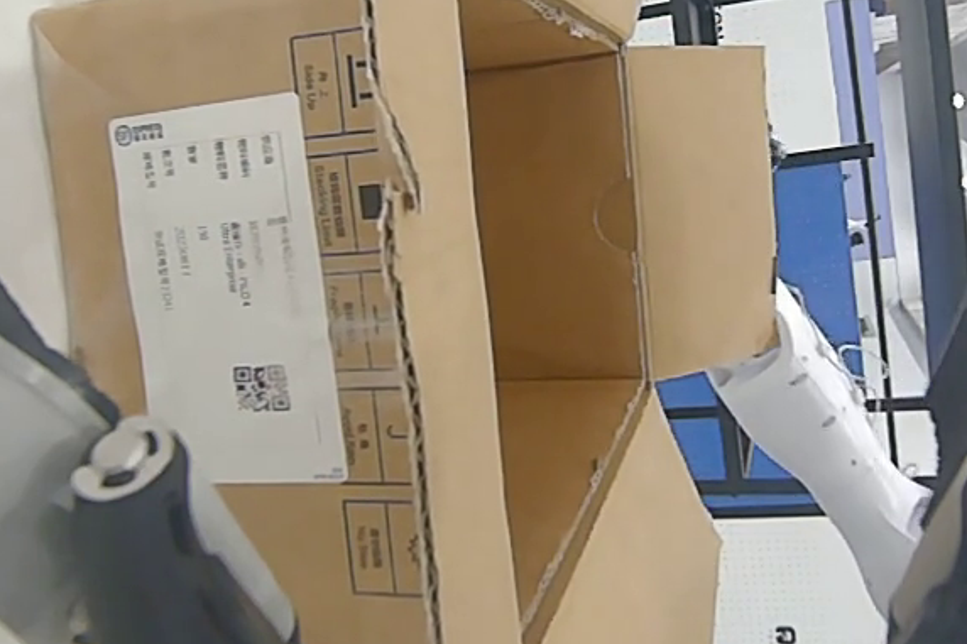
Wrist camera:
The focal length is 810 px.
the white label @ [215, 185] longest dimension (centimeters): 12.7
